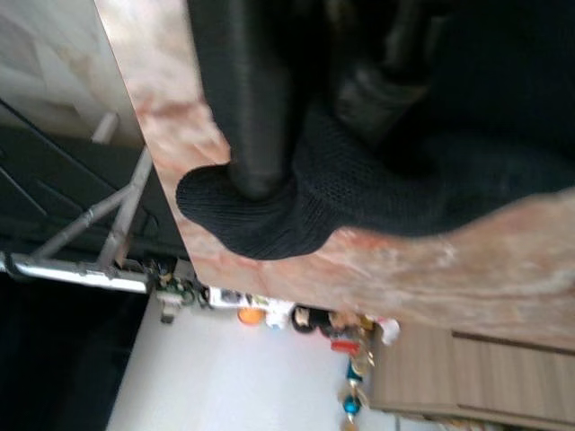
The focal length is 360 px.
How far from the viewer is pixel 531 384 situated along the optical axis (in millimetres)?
838

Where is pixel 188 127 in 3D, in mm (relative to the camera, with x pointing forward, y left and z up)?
(259, 73, 71)

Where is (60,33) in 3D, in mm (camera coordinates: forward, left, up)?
(1100, 708, 595)

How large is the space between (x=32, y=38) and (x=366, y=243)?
131.1cm

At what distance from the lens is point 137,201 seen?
53.0 cm

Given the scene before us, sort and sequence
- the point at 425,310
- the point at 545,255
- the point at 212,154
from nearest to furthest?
1. the point at 212,154
2. the point at 545,255
3. the point at 425,310

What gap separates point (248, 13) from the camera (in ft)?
0.33

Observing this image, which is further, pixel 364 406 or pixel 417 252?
pixel 364 406

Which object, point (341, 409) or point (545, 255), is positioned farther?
point (341, 409)

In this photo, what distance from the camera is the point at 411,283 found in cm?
49.4

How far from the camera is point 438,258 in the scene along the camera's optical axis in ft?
1.34

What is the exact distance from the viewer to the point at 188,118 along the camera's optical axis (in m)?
0.25

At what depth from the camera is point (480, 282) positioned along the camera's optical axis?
457 millimetres

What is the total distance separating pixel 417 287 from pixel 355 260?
0.394ft

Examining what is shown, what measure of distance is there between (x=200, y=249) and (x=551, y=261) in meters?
0.42

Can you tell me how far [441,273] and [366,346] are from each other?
0.90 m

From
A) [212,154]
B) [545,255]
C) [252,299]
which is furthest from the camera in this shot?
[252,299]

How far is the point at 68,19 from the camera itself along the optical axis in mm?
1050

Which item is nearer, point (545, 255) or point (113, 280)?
point (545, 255)

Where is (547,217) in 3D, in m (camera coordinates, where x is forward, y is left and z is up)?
(0.303, -0.222, 0.006)

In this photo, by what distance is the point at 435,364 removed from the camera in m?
0.90

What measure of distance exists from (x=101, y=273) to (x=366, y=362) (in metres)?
1.03

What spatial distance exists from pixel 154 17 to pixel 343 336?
1.15 m
